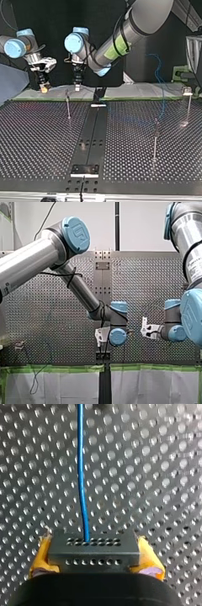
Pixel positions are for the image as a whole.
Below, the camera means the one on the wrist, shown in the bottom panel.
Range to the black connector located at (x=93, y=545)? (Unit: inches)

~4.5 inches

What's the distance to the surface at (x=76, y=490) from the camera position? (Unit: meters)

~0.318 meters

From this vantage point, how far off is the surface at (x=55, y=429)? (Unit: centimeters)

~30.5 centimeters

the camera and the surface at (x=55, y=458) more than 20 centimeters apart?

yes

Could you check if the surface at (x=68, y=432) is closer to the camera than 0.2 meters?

no

